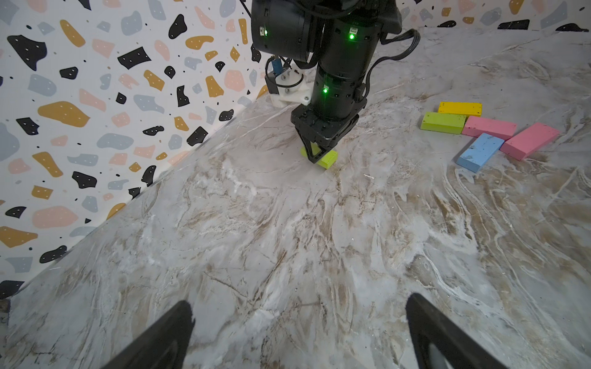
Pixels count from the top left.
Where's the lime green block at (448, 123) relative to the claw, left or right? Right
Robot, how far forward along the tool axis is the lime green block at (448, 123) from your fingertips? 0.300 m
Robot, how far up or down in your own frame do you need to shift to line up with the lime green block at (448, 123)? Up by 0.027 m
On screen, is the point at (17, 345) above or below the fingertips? Below
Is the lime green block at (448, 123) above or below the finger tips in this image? Above
